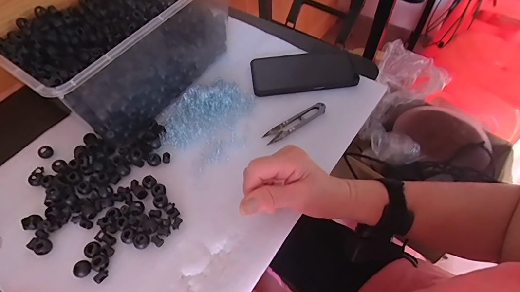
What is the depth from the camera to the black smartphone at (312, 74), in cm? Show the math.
Edge pixels: (251, 78), (353, 67)
Real size across the line of sight ≈ 16.3 cm
Size in the image = √((353 − 251)² + (78 − 67)²) = 103 px
Focal length ≈ 300 px
Depth = focal length × real size / size in the image = 300 × 16.3 / 103 = 47.5 cm
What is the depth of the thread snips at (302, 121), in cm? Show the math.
Edge pixels: (266, 144), (325, 108)
Real size across the line of sight ≈ 9.9 cm
Size in the image = √((325 − 266)² + (144 − 108)²) = 69 px
Depth = focal length × real size / size in the image = 300 × 9.9 / 69 = 43.0 cm
